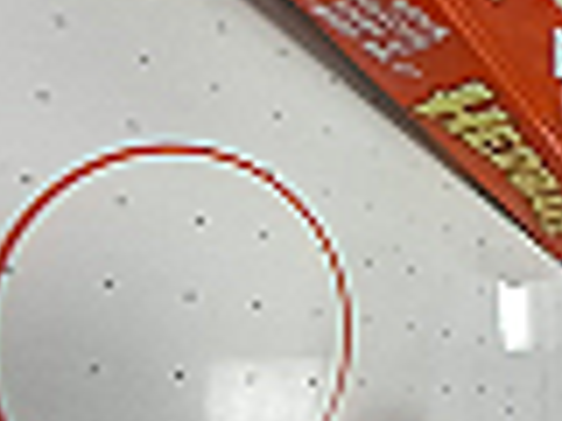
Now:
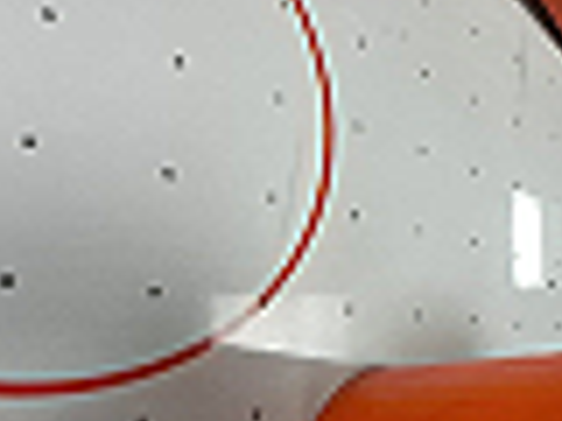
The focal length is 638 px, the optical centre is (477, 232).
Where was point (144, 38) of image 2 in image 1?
[239, 295]
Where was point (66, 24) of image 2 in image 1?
[199, 298]
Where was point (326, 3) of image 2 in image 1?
[345, 240]
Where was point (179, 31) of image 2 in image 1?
[258, 285]
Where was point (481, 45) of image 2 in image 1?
[452, 239]
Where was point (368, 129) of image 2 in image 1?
[373, 320]
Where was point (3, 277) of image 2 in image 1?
out of view
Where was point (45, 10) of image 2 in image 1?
[188, 291]
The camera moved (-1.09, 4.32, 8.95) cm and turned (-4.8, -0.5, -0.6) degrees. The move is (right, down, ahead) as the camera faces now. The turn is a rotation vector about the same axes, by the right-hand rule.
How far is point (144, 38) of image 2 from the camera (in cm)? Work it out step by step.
Match in image 1: (239, 295)
Lens distortion: small
Without the rotation = (239, 295) rotated by (4.8, 0.5, 0.6) degrees = (246, 239)
Shift in y = 239 - 38 = 201 px
Pixels from centre = 239 - 232 = 7 px
Depth = (focal length × move down - pixels from centre × move ahead) / shift = (638 × 4.32 - 7 × 8.95) / 201 = (2756.16 - 62.65) / 201 = 2693.51 / 201 = 13.4 cm
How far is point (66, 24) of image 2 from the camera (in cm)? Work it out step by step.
Match in image 1: (199, 298)
Lens distortion: small
Without the rotation = (199, 298) rotated by (4.8, 0.5, 0.6) degrees = (207, 241)
Shift in y = 241 - 24 = 217 px
Pixels from centre = 241 - 232 = 9 px
Depth = (focal length × move down - pixels from centre × move ahead) / shift = (638 × 4.32 - 9 × 8.95) / 217 = (2756.16 - 80.55) / 217 = 2675.61 / 217 = 12.3 cm
